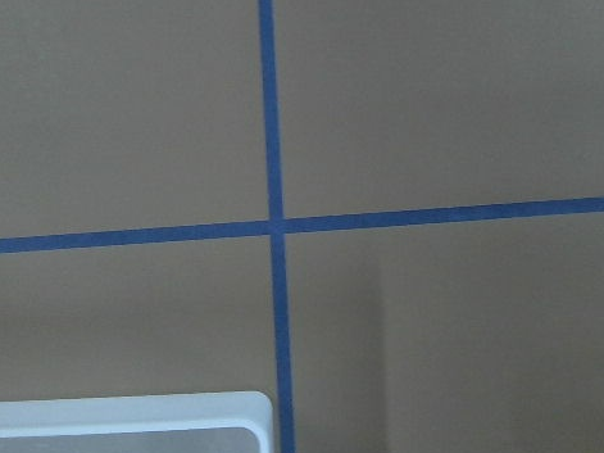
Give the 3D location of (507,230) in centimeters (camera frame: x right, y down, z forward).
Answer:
(13.6, 0.3, 39.5)

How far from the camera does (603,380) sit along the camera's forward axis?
0.387m

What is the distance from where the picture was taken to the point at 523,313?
39.2 cm

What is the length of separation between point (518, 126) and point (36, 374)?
1.202 ft

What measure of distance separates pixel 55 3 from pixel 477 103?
0.300 meters

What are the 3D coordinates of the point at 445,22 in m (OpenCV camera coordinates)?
(0.097, -0.138, 0.404)

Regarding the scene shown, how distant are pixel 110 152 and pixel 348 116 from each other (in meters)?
0.164

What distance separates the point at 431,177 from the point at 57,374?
28.6 centimetres

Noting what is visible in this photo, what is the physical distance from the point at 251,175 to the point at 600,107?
0.780 ft

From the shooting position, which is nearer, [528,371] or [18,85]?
[528,371]

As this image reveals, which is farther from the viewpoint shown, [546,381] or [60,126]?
[60,126]

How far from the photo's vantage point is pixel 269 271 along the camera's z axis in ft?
1.319

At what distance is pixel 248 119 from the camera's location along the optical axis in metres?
0.408

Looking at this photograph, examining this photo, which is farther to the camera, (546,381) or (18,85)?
(18,85)

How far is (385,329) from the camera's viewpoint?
39.6cm

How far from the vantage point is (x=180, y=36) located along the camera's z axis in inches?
16.27

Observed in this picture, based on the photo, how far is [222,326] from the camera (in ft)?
1.319

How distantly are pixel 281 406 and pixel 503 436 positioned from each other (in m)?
0.147

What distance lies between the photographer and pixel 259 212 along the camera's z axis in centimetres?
40.4

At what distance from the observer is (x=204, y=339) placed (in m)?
0.402

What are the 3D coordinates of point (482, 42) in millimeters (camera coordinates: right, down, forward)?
(122, -124, 402)
